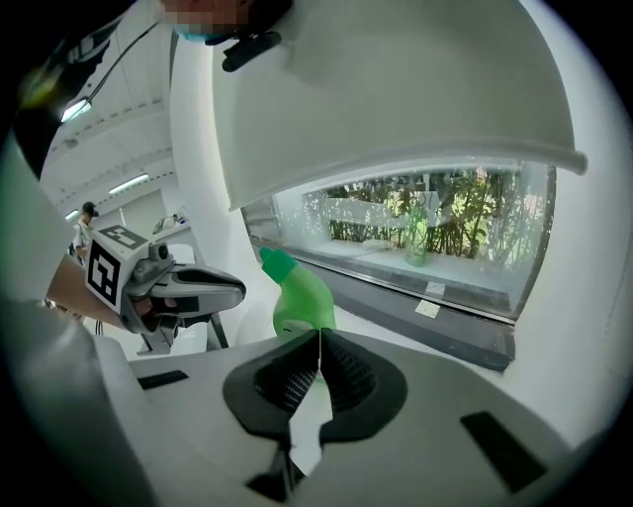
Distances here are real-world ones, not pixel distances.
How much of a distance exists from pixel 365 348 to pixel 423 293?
0.305 meters

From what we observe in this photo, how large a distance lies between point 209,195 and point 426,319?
765mm

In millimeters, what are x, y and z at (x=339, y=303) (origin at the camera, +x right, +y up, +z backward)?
(56, -128, -374)

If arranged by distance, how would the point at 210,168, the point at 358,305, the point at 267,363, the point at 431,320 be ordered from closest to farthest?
the point at 267,363, the point at 431,320, the point at 358,305, the point at 210,168

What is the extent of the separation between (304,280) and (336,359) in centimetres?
8.4

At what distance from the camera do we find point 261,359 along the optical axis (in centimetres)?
6.1

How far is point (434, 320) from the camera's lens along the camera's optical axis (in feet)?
0.747

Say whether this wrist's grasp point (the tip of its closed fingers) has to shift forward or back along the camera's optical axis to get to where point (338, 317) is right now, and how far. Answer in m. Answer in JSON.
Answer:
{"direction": "forward", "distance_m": 0.242}

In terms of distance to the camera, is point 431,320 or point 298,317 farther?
point 431,320

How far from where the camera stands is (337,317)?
13.76 inches

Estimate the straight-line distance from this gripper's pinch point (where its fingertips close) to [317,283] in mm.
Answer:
55

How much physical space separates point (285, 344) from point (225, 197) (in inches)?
25.02

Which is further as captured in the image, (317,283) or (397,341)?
(397,341)

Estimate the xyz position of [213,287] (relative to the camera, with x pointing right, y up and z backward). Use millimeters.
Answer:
(-107, -35, -133)

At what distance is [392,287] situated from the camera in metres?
0.337

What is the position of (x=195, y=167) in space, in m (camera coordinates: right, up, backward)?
(-0.461, 0.324, -0.424)

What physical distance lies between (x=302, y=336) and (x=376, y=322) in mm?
267

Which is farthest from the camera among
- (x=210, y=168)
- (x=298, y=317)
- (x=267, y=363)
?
(x=210, y=168)

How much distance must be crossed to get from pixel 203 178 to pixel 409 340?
799 mm

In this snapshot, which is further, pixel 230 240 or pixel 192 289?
pixel 230 240

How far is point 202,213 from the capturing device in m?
0.489

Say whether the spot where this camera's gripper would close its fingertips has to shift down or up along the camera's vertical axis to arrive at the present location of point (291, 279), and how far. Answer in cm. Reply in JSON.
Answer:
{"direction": "up", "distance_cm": 2.7}

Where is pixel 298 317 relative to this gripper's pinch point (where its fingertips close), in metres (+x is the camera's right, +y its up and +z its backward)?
(-0.015, -0.017, -0.052)

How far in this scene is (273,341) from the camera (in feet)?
0.274

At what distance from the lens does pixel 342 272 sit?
1.473 feet

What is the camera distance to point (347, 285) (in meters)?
0.390

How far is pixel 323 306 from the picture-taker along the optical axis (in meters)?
0.156
